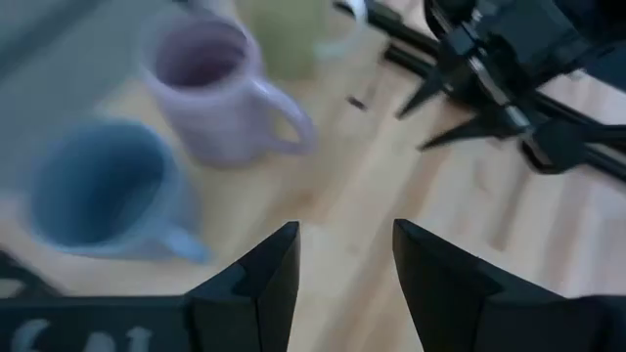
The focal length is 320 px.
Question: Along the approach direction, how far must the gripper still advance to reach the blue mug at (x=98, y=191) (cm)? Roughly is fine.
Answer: about 19 centimeters

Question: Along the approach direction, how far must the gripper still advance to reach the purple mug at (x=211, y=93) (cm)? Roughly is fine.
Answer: about 11 centimeters

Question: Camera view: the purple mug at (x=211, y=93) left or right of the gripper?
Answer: left

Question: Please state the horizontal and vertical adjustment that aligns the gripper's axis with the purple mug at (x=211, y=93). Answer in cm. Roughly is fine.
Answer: 8 centimeters left, 4 centimeters up

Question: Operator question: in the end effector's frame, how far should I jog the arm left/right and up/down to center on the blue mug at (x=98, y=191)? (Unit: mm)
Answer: 228 millimeters left, 62 millimeters down

